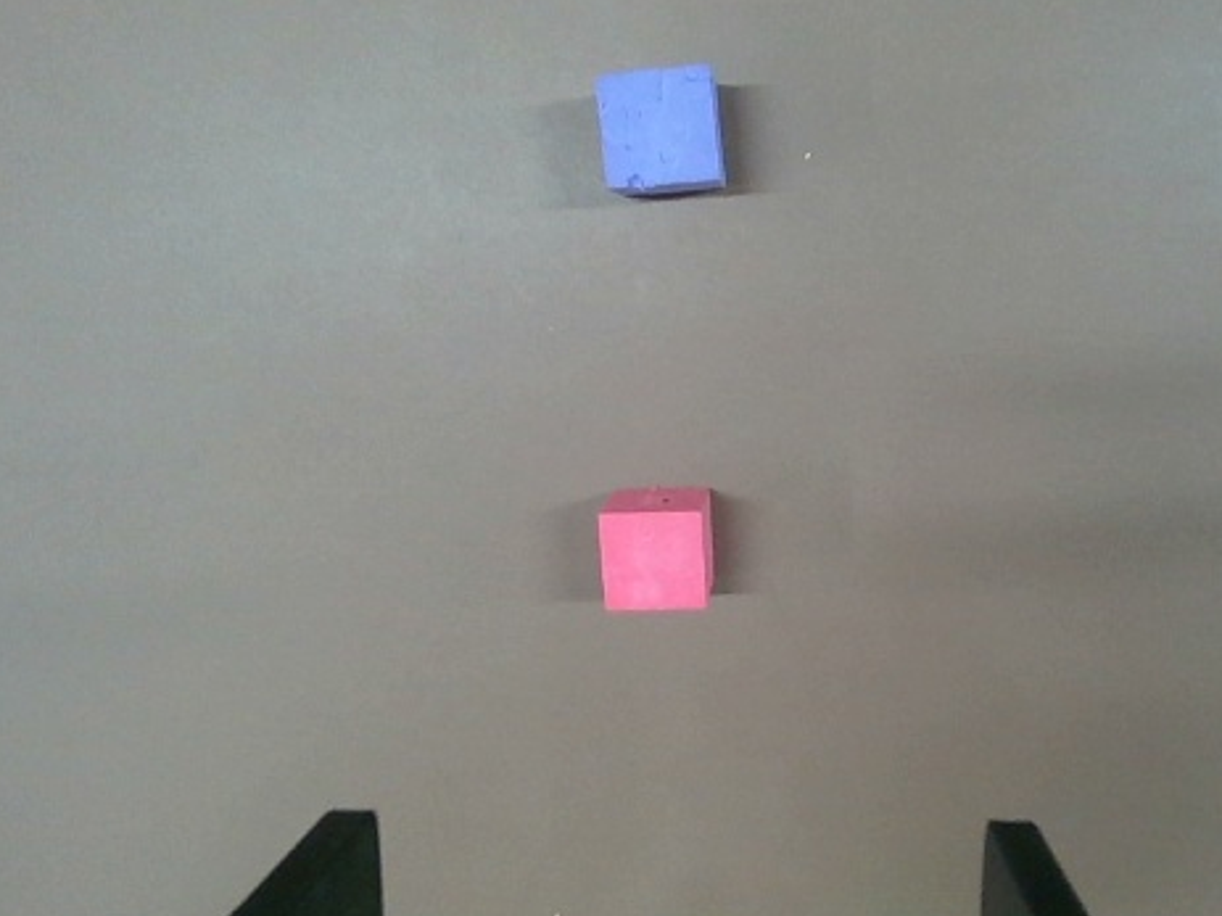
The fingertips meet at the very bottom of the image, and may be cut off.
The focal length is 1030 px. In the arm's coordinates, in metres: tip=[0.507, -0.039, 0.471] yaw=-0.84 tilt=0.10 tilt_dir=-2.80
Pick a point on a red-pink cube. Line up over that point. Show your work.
Red-pink cube: at (655, 550)
Going straight down, the gripper lands at: (760, 454)
Offset right in the image: about -0.060 m
Offset up in the image: about -0.047 m
Image right, in the arm's axes = (cos(yaw), sin(yaw)) = (cos(-0.84), sin(-0.84)) = (0.667, -0.745)
Image up, in the arm's axes = (-sin(yaw), cos(yaw)) = (0.745, 0.667)
Move = offset right * image right + offset up * image up = -0.060 * (0.667, -0.745) + (-0.047) * (0.745, 0.667) = (-0.075, 0.013) m
New position = tip + move = (0.507, -0.039) + (-0.075, 0.013) = (0.432, -0.026) m
Distance to move = sqrt((-0.075)^2 + 0.013^2) = 0.076 m
Lined up to begin with (within 0.02 m)? 0.076 >= 0.02, so no
